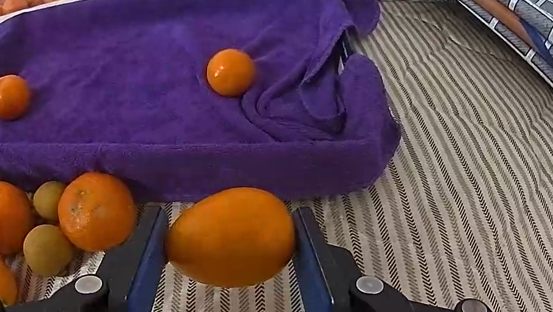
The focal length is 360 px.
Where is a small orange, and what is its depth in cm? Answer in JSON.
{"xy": [96, 205], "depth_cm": 16.2}
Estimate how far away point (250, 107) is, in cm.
22.5
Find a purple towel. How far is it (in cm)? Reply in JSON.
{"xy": [112, 70], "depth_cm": 28.8}
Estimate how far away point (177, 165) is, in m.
0.172
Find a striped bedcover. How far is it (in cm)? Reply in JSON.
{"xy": [500, 200], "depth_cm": 15.8}
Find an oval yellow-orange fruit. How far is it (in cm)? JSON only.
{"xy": [233, 239], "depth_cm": 10.0}
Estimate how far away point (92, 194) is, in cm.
16.6
